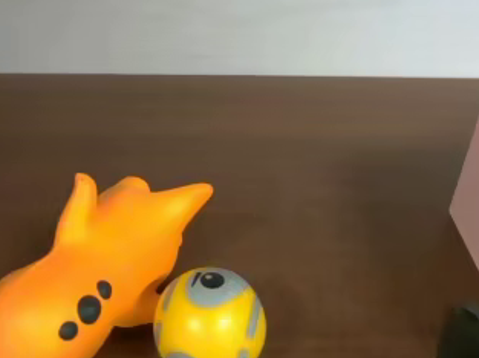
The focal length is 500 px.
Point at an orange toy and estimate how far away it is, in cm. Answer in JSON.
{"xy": [81, 292], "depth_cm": 24.9}
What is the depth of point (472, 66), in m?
0.60
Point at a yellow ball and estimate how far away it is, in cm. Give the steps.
Pixel: (211, 325)
Opposite edges: (153, 325), (265, 325)
Size in the image = 265 - 153 = 112 px
Physical size ≈ 5.6 cm
Depth = focal length · physical size / size in the image = 500 · 5.6 / 112 = 25.0 cm
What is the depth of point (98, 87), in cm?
58.9
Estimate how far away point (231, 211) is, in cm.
38.7
